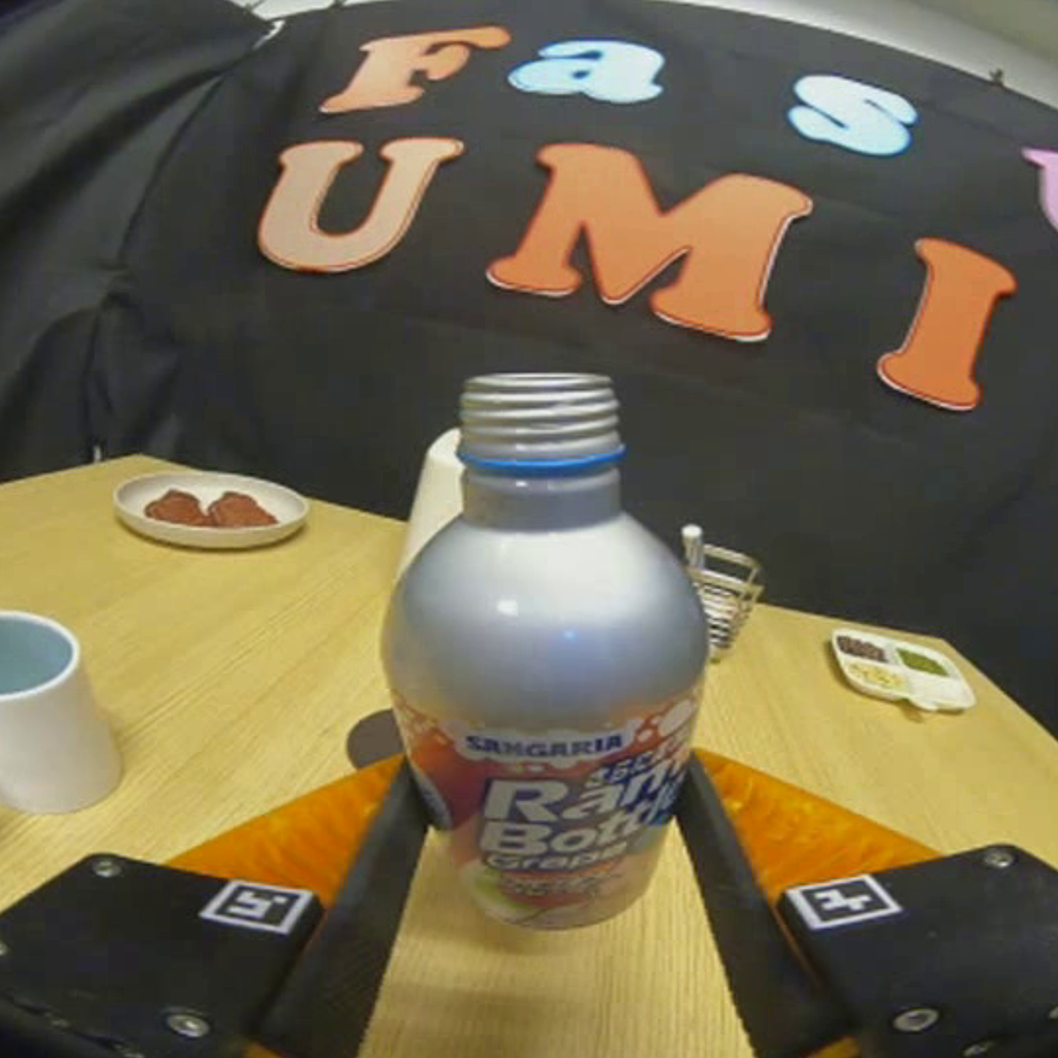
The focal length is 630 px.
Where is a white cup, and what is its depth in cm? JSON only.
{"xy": [22, 670], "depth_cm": 22.7}
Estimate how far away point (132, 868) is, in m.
0.071
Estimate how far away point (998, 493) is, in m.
0.763
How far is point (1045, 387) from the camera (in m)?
0.704
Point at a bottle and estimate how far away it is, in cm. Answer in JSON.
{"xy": [546, 627], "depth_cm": 10.3}
